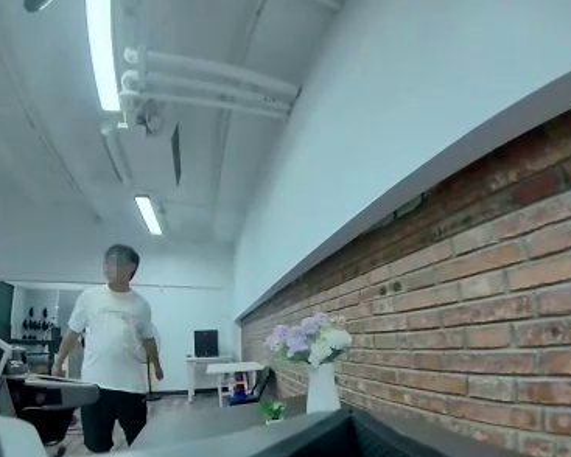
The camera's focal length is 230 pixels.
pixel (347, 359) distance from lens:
82.8 centimetres
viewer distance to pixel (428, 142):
47.5 centimetres
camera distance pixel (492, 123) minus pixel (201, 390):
-320.0 centimetres
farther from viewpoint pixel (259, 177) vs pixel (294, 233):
Pixel (259, 177)
